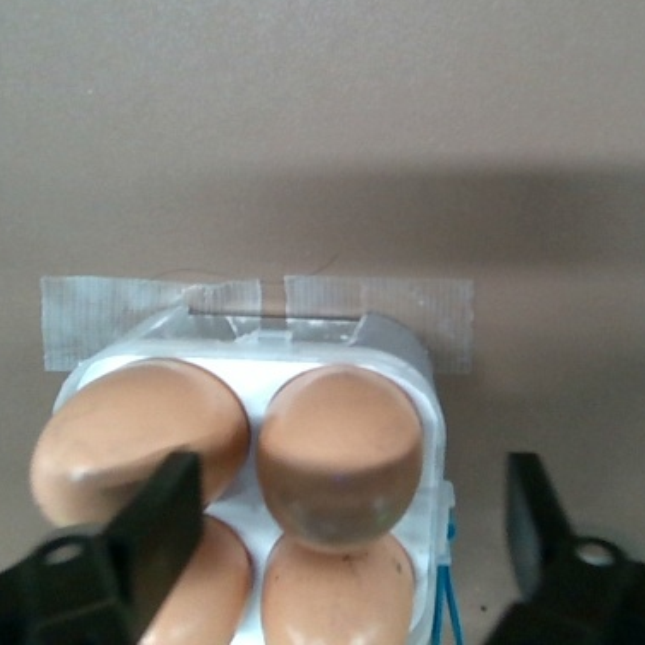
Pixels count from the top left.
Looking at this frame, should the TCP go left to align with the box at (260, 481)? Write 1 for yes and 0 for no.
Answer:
1
